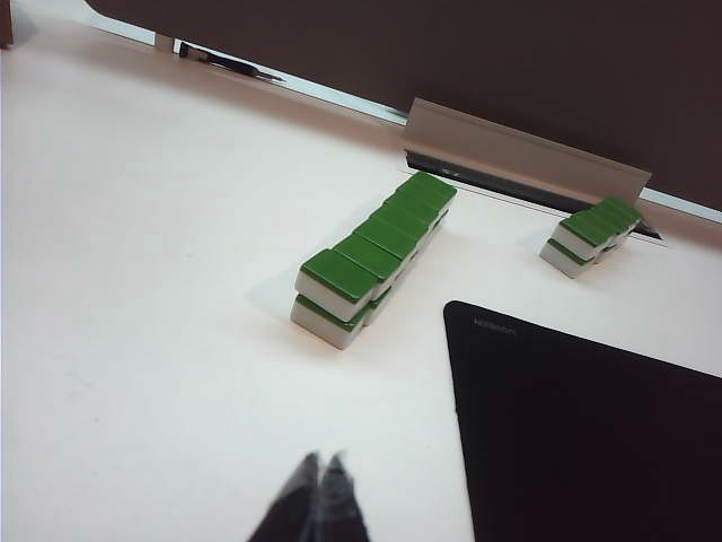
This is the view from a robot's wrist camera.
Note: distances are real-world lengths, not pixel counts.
measured distance the spot at pixel (133, 329) to the spot at pixel (208, 90) ... 39 cm.
camera depth of the wall seen at (378, 254) ... 36 cm.
the pen seen at (227, 62) range from camera ... 67 cm.
the wall seen at (378, 254) / the pen seen at (227, 62) distance ... 45 cm.
depth to the spot at pixel (208, 90) ... 60 cm.
the spot at pixel (133, 329) depth estimate ... 30 cm.
dist the spot at pixel (105, 273) to the spot at pixel (354, 110) ... 48 cm.
range to the spot at pixel (354, 110) ... 72 cm.
